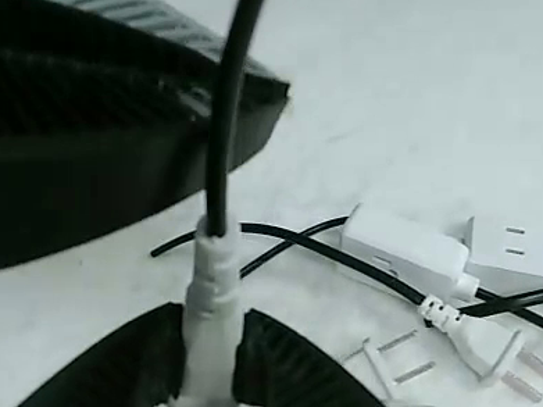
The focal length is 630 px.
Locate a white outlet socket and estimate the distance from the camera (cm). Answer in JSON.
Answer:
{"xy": [529, 253], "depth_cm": 26.5}

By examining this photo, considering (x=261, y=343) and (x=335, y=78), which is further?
(x=335, y=78)

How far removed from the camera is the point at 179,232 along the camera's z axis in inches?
12.20

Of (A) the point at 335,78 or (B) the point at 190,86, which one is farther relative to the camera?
(A) the point at 335,78

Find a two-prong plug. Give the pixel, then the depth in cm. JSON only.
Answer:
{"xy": [206, 266], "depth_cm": 11.2}

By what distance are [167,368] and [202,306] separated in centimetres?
1.4

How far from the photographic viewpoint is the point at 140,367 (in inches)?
4.22

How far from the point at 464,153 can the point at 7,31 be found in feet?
0.90

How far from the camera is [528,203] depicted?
30.7 centimetres

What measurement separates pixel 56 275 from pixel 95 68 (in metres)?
0.22

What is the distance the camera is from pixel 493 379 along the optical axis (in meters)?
0.24

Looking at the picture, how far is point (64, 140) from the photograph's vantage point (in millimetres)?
79

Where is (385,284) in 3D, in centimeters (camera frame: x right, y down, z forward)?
(4.7, 3.3, 26.5)

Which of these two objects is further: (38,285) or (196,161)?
(38,285)

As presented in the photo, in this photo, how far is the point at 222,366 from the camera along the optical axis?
4.83 inches

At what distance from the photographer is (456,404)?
0.24 meters

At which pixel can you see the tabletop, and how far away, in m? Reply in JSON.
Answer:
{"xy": [481, 65], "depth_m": 0.388}

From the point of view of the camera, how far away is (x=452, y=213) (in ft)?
1.01

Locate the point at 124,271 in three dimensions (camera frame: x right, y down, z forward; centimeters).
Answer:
(-7.0, 3.2, 29.4)

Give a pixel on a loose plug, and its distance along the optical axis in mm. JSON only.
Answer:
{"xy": [481, 346], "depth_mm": 251}

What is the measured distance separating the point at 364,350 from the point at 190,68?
0.18 m
